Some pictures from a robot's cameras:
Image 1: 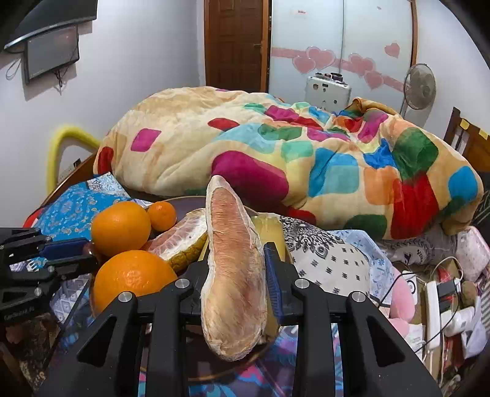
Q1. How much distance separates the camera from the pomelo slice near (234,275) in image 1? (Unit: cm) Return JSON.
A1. {"value_cm": 8.4}

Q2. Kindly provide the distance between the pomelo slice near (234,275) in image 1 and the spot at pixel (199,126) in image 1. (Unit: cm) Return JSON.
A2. {"value_cm": 46.6}

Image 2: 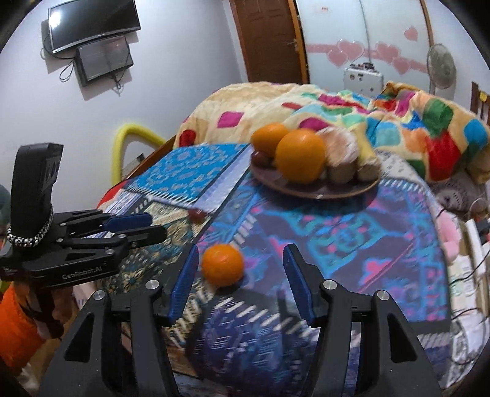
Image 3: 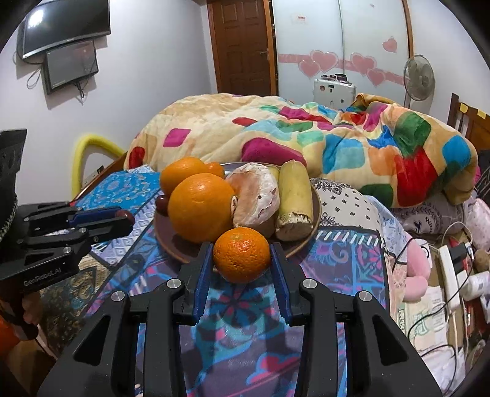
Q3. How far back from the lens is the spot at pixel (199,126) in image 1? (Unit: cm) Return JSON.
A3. {"value_cm": 47.2}

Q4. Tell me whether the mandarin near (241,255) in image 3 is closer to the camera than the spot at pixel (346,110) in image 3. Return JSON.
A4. {"value": true}

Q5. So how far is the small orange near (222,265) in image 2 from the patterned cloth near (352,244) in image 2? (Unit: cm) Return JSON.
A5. {"value_cm": 12.3}

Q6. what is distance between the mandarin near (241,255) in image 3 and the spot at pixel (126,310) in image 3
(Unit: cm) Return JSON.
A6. {"value_cm": 6.8}

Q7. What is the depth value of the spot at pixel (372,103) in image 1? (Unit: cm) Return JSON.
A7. {"value_cm": 62.4}

